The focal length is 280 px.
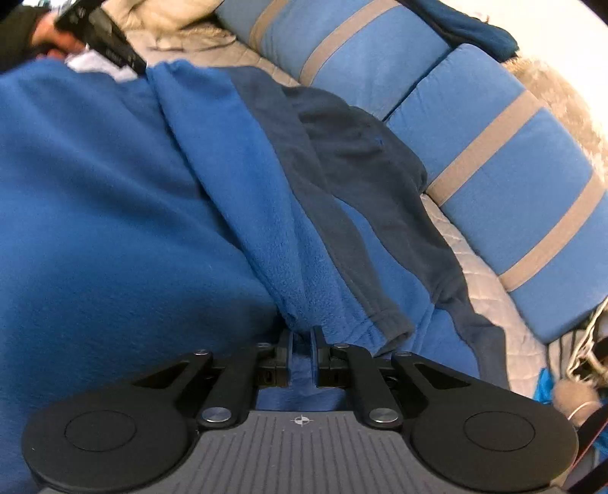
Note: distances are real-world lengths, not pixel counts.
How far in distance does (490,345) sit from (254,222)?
11.90 inches

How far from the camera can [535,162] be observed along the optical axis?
358 mm

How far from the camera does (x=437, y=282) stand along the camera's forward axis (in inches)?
13.21

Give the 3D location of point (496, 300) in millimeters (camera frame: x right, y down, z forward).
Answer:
(328, 59, 395)

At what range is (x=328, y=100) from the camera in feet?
1.31

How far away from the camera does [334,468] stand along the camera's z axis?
4.2 cm

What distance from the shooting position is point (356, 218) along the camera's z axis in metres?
0.33

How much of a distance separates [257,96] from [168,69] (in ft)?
0.44

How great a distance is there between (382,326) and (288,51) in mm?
647

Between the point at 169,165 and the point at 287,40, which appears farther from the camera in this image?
the point at 287,40

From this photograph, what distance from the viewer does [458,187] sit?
1.497 ft

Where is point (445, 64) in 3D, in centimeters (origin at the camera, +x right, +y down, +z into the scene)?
(28.7, -39.8, 40.6)

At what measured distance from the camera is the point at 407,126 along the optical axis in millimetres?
485

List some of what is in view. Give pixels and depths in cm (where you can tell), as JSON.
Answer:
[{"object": "jacket", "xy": [114, 190]}, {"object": "sleeve", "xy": [383, 323], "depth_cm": 20.9}]

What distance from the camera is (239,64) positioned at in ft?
1.74

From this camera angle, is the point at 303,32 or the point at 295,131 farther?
the point at 303,32

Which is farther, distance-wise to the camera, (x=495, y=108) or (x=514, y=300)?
(x=514, y=300)
